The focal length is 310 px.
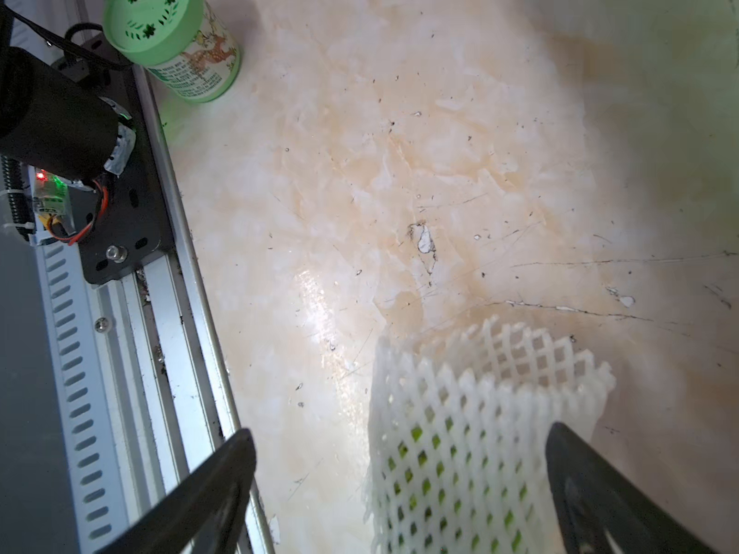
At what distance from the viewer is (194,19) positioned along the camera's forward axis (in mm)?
210

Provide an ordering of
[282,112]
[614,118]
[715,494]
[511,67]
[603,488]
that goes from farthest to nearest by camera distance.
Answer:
[282,112]
[511,67]
[614,118]
[715,494]
[603,488]

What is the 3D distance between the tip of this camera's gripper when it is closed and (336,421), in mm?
112

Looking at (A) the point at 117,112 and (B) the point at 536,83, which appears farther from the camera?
(A) the point at 117,112

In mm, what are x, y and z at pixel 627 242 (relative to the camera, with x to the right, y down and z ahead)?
(150, -19, 168)

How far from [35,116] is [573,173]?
0.33 m

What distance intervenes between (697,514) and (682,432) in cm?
3.6

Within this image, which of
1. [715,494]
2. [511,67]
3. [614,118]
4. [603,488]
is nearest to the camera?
[603,488]

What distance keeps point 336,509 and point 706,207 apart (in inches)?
10.64

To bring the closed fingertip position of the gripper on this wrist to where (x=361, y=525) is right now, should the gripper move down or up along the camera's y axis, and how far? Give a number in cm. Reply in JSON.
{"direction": "down", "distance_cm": 8.7}

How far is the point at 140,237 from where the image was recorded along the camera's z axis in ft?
0.80

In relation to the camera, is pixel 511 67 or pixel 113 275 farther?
pixel 113 275

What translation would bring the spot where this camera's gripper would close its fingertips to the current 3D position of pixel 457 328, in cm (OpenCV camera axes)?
(4.5, -2.0, 9.0)

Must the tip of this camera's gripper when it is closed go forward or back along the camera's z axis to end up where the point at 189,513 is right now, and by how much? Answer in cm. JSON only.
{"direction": "back", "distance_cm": 2.2}

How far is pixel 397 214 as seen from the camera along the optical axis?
0.21 metres

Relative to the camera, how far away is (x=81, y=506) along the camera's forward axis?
0.23m

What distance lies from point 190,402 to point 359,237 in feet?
0.51

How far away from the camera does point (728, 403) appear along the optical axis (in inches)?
5.75

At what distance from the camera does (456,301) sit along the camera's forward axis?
0.19 metres

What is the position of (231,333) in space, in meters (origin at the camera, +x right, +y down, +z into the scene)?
(-0.094, 0.036, 0.225)

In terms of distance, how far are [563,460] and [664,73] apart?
226mm

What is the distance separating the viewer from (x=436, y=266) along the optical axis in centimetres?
19.5

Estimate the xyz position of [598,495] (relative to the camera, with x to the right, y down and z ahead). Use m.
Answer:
(0.055, 0.049, 0.071)

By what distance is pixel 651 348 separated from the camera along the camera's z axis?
6.23 inches

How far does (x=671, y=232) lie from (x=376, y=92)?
7.99 inches

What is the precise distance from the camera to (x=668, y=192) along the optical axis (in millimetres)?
165

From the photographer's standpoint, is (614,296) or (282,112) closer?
(614,296)
